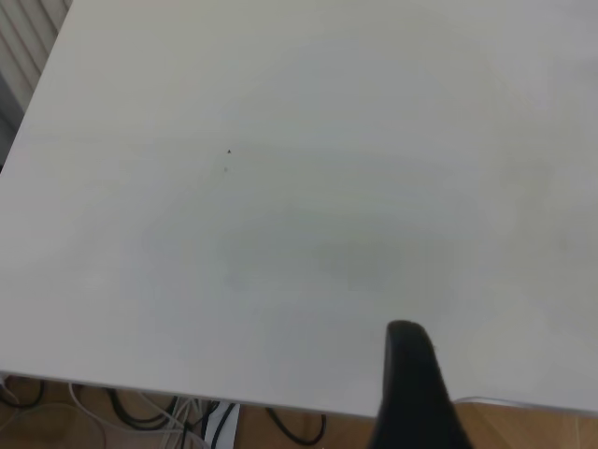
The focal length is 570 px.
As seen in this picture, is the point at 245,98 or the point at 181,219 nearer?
the point at 181,219

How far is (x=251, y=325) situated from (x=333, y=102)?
24.5 centimetres

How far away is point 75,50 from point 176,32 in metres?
0.11

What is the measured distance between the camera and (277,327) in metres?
0.48

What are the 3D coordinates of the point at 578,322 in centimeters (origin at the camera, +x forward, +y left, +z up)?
(47.6, -22.5, -7.5)

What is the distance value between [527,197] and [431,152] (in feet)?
0.32

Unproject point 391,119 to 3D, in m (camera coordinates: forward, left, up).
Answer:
(0.573, -0.086, 0.112)

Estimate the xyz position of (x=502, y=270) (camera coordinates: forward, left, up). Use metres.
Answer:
(0.498, -0.170, -0.034)

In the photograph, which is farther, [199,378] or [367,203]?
[367,203]

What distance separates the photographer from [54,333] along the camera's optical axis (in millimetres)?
492

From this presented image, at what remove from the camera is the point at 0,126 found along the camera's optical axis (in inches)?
30.20

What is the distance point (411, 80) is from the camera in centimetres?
59.3

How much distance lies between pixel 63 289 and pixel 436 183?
1.155ft

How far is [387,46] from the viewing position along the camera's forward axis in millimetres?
614

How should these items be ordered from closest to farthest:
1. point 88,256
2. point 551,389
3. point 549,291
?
point 551,389, point 549,291, point 88,256

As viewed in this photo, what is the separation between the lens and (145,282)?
1.669ft

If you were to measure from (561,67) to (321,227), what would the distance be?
30.3cm

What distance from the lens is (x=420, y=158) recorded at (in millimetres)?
552

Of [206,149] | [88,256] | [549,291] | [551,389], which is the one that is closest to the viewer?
[551,389]

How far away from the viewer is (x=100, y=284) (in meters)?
0.51

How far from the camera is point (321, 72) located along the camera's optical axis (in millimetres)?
603

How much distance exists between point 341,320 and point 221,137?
0.731ft

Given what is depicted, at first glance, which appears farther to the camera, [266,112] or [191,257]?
[266,112]
